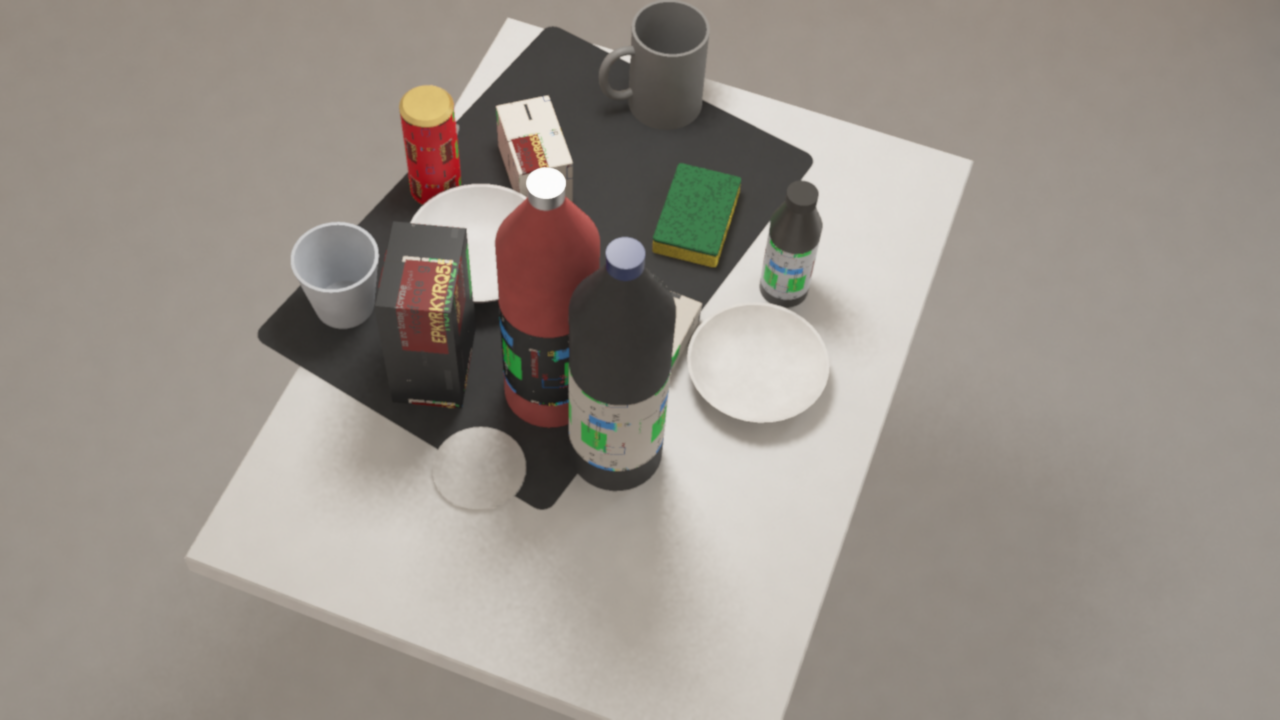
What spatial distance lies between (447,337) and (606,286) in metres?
0.217

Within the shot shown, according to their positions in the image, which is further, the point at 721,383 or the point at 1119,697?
the point at 1119,697

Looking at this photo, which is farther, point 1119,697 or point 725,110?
point 1119,697

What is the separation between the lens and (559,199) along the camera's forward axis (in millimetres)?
1221

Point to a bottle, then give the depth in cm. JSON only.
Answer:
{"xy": [541, 295], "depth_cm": 127.5}

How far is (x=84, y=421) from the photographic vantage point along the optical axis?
7.409 ft

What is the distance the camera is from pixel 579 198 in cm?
160.7

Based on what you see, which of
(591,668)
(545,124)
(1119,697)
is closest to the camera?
(591,668)

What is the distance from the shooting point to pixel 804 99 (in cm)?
264.9

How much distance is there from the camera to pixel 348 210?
8.151ft

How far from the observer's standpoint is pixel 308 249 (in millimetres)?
1481

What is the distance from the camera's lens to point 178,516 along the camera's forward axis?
7.158 ft

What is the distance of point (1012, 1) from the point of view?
110.07 inches

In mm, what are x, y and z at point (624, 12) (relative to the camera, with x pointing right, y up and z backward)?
(-28, 619, -2744)

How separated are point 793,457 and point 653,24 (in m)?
0.499

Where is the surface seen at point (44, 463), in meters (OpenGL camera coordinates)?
(-0.858, -0.149, -2.219)

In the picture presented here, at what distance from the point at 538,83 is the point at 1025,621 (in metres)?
1.035

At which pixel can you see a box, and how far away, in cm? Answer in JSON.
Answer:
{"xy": [426, 314], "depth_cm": 133.4}

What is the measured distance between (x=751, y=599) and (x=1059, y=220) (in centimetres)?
137.1
